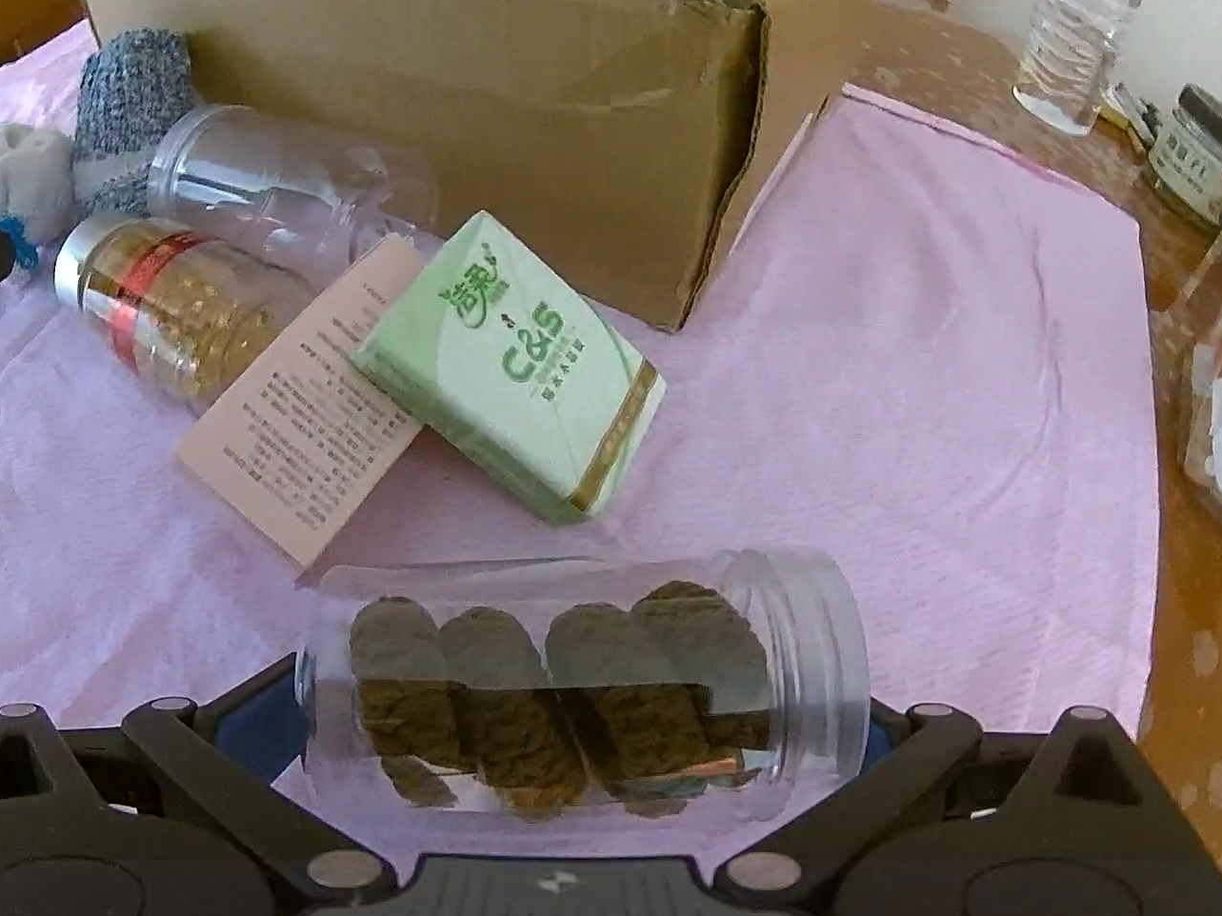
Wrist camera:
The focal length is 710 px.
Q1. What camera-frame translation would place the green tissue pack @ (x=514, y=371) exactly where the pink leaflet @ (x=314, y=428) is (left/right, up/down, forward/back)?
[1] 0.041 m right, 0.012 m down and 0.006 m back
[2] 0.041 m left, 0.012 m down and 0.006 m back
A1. 2

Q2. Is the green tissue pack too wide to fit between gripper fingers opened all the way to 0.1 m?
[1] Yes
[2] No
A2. 2

